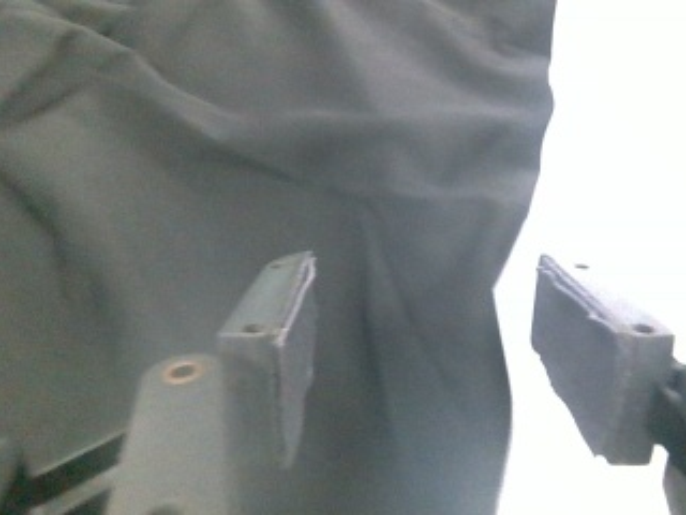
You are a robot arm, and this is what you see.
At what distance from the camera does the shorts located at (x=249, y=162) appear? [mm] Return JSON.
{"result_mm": 182}
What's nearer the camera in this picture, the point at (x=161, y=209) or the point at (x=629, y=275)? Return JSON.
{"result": "point at (x=629, y=275)"}
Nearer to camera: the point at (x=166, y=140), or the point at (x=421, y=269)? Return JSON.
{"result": "point at (x=421, y=269)"}
